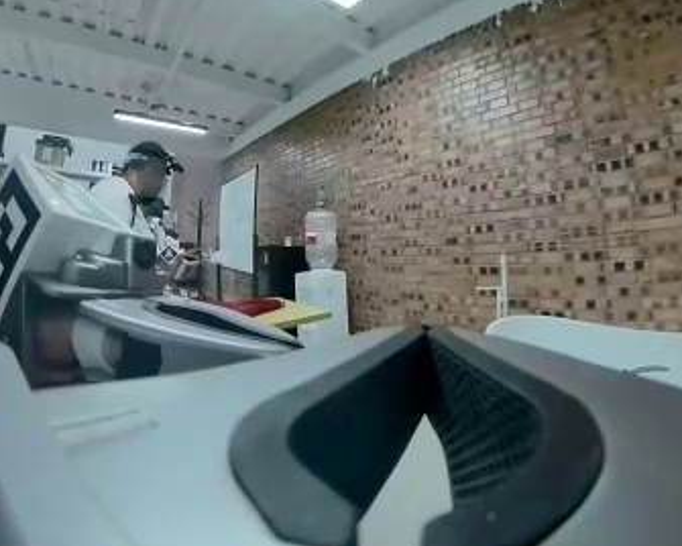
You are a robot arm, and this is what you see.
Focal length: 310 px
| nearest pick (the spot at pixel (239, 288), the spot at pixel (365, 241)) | the spot at pixel (365, 241) |
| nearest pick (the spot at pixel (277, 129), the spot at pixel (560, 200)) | the spot at pixel (560, 200) |
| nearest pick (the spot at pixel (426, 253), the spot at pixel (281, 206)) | the spot at pixel (426, 253) |
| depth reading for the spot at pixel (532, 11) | 104 centimeters |
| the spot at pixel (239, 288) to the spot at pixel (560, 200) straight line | 307 centimeters |
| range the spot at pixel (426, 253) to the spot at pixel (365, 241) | 57 centimeters |
